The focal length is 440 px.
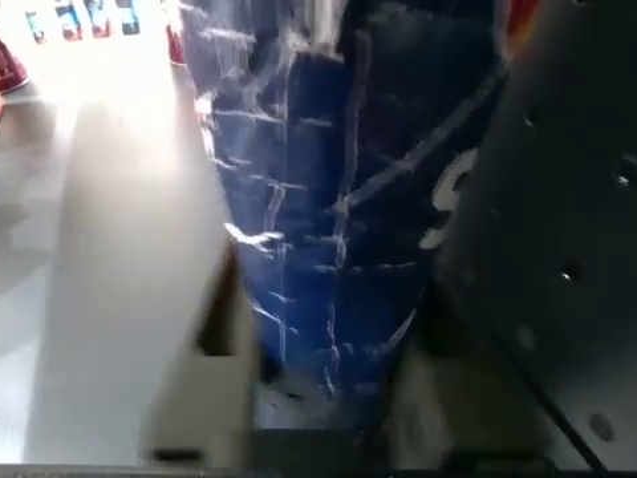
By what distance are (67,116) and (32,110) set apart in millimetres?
36

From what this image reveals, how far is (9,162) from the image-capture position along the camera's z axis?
30.9cm

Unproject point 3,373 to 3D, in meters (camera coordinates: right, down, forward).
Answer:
(-0.146, 0.062, 0.189)

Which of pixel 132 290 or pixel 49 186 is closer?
pixel 132 290

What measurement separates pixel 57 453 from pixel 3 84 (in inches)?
14.39

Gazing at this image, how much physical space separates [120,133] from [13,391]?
22.2cm

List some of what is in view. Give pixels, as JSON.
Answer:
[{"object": "blue chip can", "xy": [316, 299]}]

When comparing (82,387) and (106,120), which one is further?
(106,120)

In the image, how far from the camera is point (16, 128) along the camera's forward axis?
341 millimetres

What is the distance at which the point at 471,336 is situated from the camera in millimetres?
87

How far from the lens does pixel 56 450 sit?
167mm

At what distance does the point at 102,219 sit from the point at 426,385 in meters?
0.25

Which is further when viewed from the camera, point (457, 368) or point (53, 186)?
point (53, 186)

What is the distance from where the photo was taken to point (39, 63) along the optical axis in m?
0.44

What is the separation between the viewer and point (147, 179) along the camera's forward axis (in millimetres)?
297

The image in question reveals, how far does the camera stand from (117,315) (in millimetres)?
216

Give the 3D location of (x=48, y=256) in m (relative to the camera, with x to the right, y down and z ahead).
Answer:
(-0.160, 0.011, 0.245)

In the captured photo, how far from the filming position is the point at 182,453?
0.211 ft
